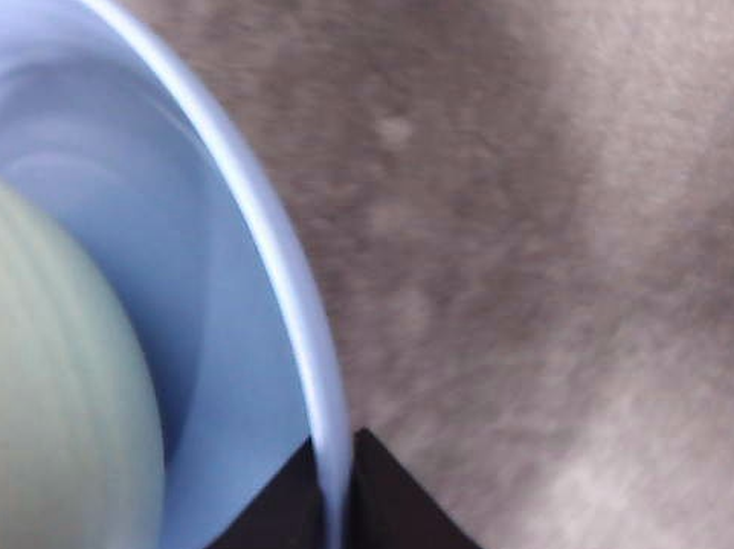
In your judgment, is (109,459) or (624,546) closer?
(109,459)

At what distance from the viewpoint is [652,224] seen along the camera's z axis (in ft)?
0.447

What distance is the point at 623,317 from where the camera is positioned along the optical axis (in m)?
0.139

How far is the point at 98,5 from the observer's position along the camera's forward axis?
0.124 m

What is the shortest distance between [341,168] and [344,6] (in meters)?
0.039

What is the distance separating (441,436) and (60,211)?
104 millimetres

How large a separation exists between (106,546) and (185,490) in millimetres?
38

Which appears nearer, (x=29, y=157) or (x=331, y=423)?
(x=331, y=423)

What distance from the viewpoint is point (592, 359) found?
0.142 metres

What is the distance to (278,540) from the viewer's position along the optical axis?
0.083 m

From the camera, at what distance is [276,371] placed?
0.433ft

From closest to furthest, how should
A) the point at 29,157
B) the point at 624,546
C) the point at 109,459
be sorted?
the point at 109,459
the point at 624,546
the point at 29,157

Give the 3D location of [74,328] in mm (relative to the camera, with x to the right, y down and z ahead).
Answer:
(-51, 9, 117)

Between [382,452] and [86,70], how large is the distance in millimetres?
100

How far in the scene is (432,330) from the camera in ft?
0.521

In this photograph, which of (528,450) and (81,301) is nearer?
(81,301)

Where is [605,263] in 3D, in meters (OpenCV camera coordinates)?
(0.048, -0.002, 0.141)

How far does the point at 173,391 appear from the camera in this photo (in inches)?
5.97

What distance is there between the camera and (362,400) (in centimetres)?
16.8

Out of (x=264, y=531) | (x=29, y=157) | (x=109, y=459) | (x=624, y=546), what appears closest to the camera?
(x=264, y=531)

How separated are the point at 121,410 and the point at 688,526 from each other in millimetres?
109

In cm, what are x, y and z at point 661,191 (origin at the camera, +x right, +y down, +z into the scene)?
(5.6, -1.6, 13.5)

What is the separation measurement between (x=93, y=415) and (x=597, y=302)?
0.098m
